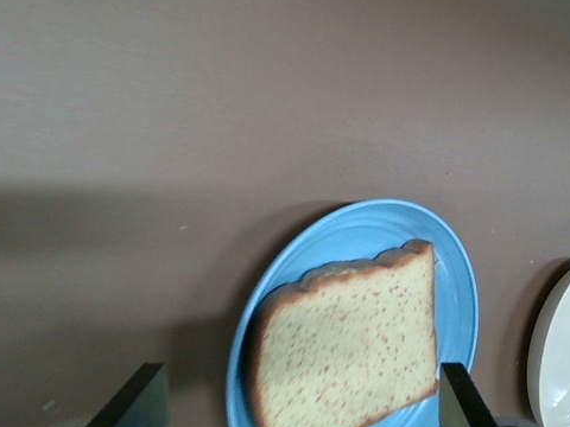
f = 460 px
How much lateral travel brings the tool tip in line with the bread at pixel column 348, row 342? 0.019 meters right, approximately.
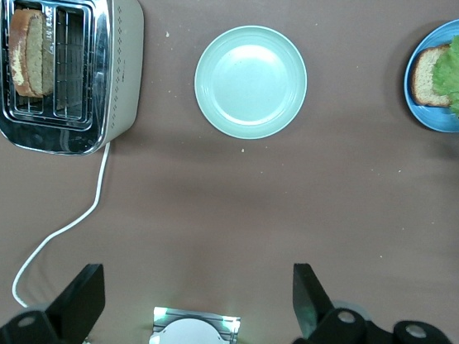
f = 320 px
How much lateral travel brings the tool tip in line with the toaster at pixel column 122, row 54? 0.130 meters left, approximately.
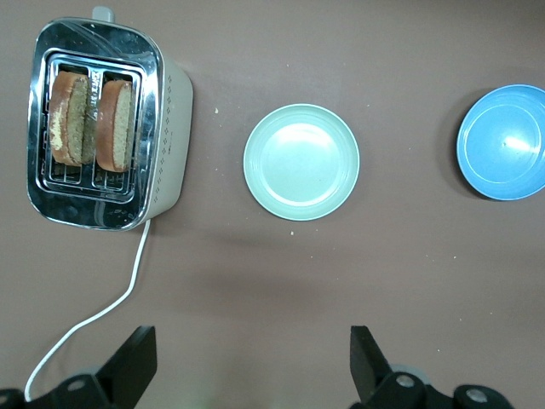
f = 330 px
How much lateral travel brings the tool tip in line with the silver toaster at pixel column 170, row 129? 0.134 meters left, approximately.
